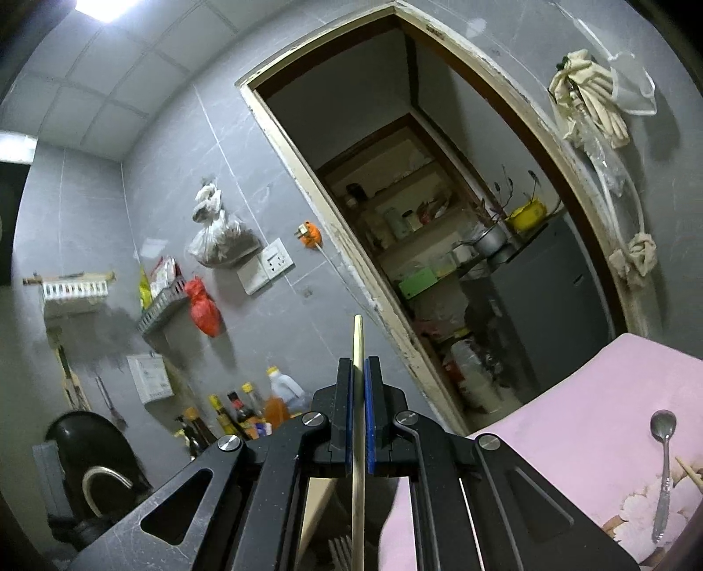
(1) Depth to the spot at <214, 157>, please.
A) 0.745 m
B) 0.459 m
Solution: A
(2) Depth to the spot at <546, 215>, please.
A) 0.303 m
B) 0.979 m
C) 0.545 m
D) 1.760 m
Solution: B
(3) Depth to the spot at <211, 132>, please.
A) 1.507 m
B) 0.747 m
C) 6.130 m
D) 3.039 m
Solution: B
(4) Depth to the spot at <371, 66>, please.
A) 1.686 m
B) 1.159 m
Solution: B
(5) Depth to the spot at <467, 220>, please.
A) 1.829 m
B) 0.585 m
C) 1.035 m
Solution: A
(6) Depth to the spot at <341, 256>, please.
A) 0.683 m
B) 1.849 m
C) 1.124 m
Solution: A
